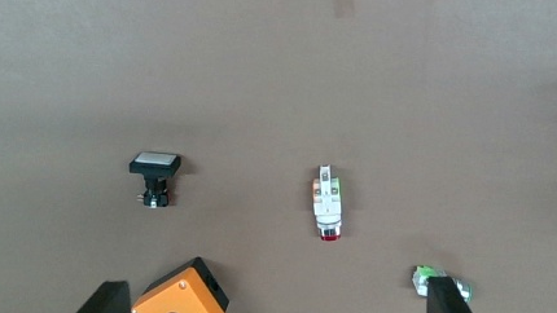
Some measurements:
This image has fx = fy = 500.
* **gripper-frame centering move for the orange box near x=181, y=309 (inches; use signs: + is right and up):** -5, -8
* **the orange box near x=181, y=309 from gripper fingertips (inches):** 17
